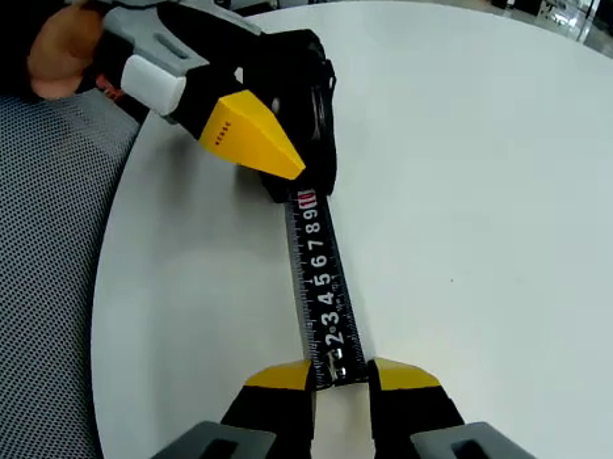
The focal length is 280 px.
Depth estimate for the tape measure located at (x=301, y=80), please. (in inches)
4.8 in.
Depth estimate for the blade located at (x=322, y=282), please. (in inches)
4.8 in.
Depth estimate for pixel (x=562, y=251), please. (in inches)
5.0 in.
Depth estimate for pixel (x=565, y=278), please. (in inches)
4.7 in.
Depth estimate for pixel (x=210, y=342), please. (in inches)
5.4 in.
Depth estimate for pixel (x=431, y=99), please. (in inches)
8.1 in.
